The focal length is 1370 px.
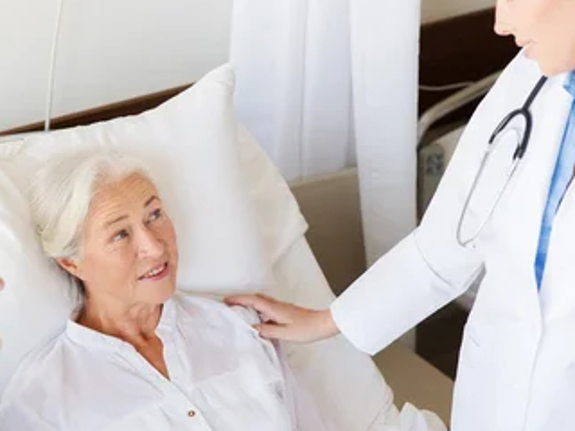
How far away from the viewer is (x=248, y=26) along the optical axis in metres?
2.67

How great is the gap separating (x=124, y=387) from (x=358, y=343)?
41 centimetres

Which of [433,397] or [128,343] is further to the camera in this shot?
[433,397]

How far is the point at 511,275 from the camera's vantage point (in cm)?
206

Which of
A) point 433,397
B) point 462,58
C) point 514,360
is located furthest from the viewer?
point 462,58

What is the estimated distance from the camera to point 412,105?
2722 mm

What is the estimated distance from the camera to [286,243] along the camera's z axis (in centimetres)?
250

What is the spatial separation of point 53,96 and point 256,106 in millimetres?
411

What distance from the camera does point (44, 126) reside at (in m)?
2.59

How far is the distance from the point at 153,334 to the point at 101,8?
72 cm

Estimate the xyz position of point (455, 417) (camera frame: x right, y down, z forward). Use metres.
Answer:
(0.27, 0.33, 2.24)

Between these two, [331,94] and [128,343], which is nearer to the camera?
[128,343]

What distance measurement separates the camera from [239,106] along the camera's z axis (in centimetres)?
277

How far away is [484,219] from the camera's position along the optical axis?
2.11 m

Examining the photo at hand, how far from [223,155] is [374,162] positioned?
1.55 ft

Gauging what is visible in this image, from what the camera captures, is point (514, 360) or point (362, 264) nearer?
point (514, 360)

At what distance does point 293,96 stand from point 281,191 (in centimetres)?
28

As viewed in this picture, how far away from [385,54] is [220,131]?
449 mm

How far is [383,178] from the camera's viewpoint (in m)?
2.76

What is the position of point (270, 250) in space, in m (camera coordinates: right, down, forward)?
(-0.03, 0.06, 2.49)

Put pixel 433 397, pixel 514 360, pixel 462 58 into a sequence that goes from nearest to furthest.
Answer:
pixel 514 360 → pixel 433 397 → pixel 462 58

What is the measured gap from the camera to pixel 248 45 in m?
2.68

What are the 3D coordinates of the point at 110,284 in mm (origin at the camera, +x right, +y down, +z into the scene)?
(-278, 109, 2139)
